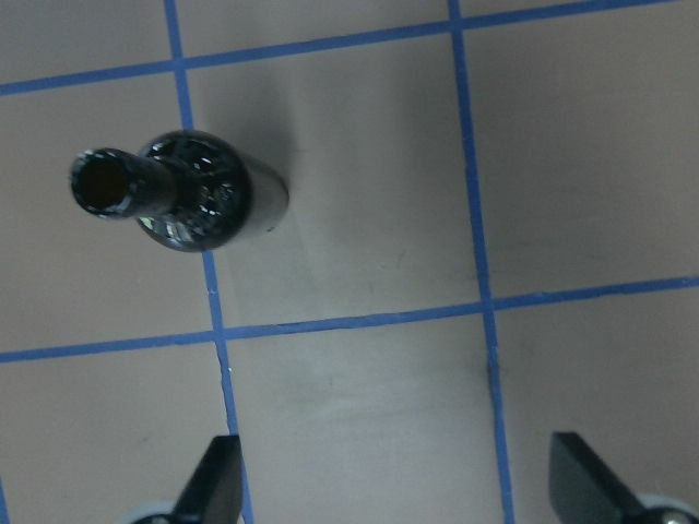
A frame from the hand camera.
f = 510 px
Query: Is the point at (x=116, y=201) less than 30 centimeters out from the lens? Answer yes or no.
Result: yes
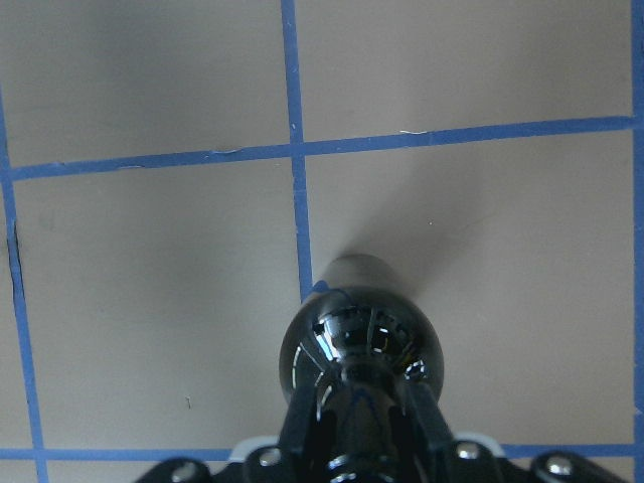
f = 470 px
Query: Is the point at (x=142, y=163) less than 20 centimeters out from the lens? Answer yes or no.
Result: no
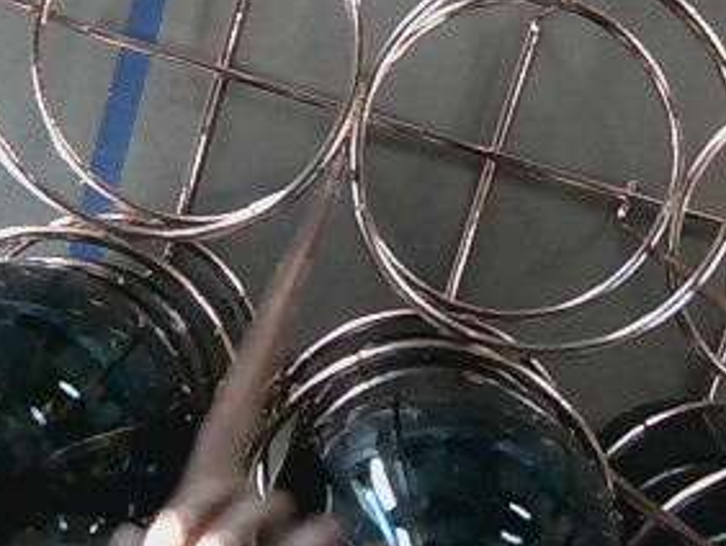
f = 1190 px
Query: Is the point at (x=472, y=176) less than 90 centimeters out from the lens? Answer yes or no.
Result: yes
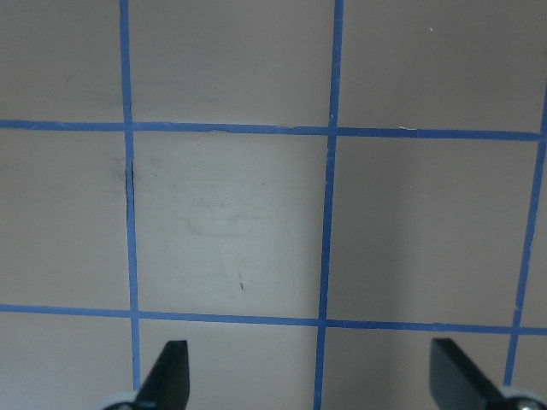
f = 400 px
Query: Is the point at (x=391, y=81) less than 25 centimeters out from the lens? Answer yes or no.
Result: no
